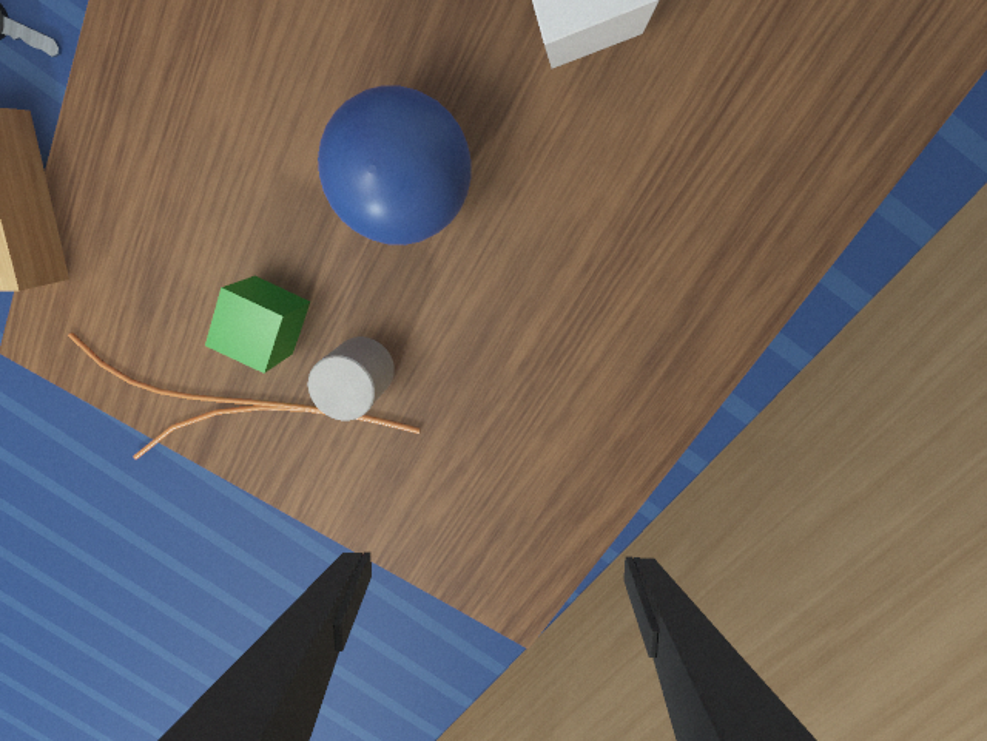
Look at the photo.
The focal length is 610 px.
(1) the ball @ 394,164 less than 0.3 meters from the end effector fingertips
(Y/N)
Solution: Y
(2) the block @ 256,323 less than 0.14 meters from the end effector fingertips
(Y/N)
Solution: N
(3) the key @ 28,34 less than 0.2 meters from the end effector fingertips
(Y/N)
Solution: N
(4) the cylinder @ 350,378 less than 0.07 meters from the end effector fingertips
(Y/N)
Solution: N
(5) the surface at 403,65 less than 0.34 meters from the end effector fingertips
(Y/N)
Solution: Y
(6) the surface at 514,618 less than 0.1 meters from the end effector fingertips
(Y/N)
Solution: N
